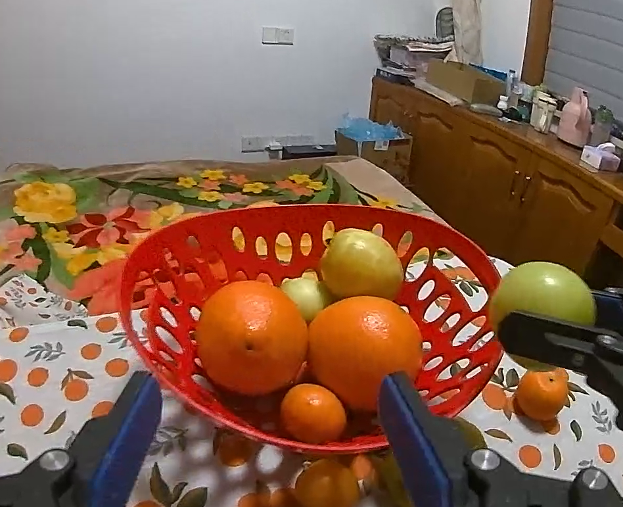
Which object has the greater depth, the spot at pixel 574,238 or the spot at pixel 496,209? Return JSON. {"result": "spot at pixel 496,209"}
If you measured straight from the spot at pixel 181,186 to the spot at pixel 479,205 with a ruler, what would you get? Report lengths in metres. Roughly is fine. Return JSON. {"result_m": 1.2}
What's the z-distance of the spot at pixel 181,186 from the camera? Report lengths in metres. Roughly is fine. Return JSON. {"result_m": 1.2}
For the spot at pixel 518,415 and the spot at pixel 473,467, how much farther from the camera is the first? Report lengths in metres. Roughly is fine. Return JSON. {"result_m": 0.2}
